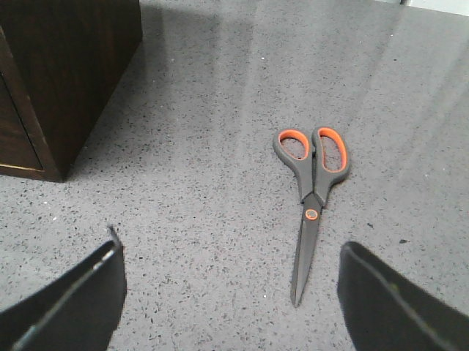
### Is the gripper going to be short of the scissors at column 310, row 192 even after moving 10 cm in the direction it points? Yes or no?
yes

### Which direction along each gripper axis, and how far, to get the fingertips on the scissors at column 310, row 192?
7 cm right, 7 cm down, 20 cm forward

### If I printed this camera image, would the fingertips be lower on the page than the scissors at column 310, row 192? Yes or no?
yes

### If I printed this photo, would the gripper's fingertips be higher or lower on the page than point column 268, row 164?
lower

